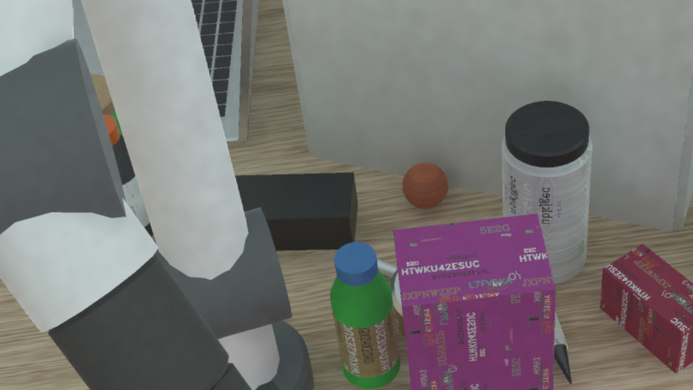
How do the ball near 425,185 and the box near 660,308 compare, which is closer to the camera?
The box
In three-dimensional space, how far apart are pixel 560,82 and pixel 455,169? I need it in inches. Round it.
About 6 inches
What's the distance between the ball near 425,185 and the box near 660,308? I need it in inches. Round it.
About 9 inches
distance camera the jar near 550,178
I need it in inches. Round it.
About 34 inches
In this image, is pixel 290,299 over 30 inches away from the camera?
Yes
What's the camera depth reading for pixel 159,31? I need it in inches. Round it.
About 27 inches
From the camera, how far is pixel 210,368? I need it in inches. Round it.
About 20 inches
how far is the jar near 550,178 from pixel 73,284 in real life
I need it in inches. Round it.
About 18 inches
